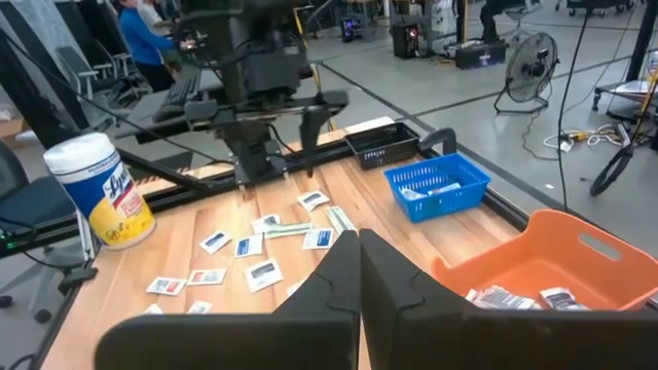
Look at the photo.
Say the depth of the surface at (410, 84). (Unit: meters) Just the number. -> 3.94
Say the depth of the surface at (424, 287). (Unit: meters) Just the number. -> 0.07
Say the depth of the surface at (457, 34). (Unit: meters) Just the number. -> 4.64
Say the depth of the surface at (219, 91). (Unit: meters) Just the number. -> 1.14
Say the depth of the surface at (459, 83). (Unit: meters) Just the number. -> 3.67
Say the depth of the surface at (177, 163). (Unit: meters) Just the number. -> 3.09
Estimate the true distance between the surface at (424, 287) and the surface at (410, 84). (Unit: meters) Just the number. -> 4.18
Depth reading at the surface at (594, 115) (meters)? Just the number. -> 2.51
